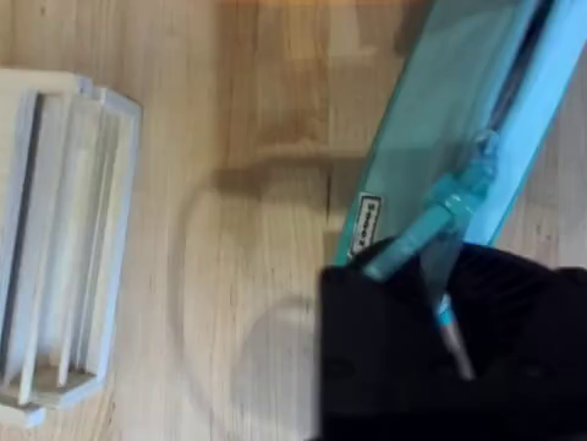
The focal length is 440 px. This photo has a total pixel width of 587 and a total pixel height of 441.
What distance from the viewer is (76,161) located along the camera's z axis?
27.1 centimetres

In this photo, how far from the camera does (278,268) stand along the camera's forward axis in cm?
28.2

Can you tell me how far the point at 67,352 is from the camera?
10.95 inches

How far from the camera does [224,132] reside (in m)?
0.290

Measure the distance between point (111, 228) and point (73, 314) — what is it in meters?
0.057

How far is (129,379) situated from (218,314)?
0.242 feet

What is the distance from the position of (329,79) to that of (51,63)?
7.39 inches

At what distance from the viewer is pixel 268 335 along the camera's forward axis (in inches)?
11.11

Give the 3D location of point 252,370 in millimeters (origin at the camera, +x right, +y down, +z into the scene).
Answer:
(-26, 95, 283)

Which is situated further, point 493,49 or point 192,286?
point 192,286

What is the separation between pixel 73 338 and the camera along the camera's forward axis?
0.284m

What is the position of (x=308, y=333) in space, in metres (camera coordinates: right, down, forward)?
(0.010, 0.071, 0.279)

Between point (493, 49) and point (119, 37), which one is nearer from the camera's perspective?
point (493, 49)

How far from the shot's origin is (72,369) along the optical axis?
284 mm

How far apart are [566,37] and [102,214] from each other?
0.268 metres

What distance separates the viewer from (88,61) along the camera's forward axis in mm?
306

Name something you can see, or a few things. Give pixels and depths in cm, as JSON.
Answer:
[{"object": "white box", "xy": [55, 246], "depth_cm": 27.3}]

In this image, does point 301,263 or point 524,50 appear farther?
point 301,263
